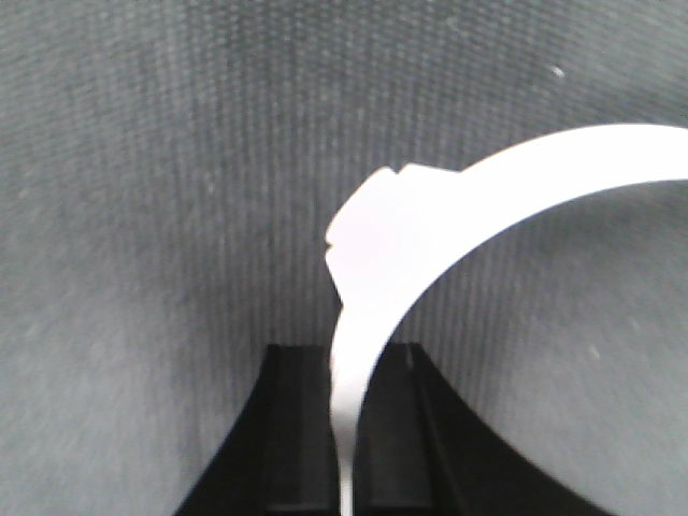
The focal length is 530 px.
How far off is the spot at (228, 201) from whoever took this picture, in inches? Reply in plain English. 5.0 in.
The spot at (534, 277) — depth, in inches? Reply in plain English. Somewhere near 5.0 in.
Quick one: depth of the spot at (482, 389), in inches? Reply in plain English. Its depth is about 5.5 in.
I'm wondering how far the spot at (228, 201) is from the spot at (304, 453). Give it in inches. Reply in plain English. Roughly 2.6 in.
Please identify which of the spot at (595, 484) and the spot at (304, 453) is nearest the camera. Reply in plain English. The spot at (304, 453) is nearer the lens.
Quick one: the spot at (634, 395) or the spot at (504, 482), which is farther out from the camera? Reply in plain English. The spot at (634, 395), it's more distant.
